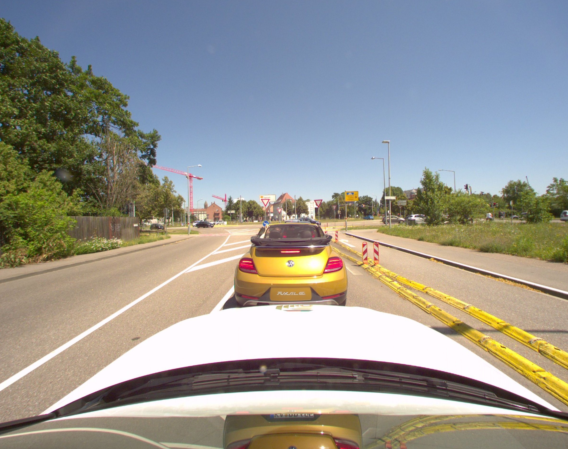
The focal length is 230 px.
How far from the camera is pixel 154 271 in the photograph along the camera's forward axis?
299 inches

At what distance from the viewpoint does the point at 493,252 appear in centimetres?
811

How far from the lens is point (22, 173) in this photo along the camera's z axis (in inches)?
433

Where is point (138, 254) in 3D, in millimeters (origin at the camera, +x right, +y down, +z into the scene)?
(-7547, 1534, 12350)

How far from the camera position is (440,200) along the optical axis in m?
23.0

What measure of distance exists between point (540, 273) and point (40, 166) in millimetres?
24704

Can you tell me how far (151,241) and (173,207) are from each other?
21644mm

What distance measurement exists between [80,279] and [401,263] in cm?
977

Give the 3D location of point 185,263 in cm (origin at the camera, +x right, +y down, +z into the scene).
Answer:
(-369, 144, 891)

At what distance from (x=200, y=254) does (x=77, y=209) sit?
8998 millimetres

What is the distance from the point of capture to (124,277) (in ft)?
22.8

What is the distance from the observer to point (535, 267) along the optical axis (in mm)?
5747

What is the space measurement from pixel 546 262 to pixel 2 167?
21.3 metres

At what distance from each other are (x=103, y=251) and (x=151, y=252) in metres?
3.19

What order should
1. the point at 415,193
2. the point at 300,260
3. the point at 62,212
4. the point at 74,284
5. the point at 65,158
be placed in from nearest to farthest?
the point at 300,260, the point at 74,284, the point at 62,212, the point at 65,158, the point at 415,193

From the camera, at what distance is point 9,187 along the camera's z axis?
11.1 meters

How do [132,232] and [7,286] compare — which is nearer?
[7,286]

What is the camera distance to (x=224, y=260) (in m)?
8.93

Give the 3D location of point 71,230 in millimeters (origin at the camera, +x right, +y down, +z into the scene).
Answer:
(-9889, 251, 11118)

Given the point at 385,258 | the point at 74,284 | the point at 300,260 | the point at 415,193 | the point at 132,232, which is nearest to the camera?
the point at 300,260

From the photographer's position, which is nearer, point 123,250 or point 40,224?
point 40,224

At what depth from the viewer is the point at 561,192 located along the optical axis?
45171mm

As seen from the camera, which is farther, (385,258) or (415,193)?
(415,193)
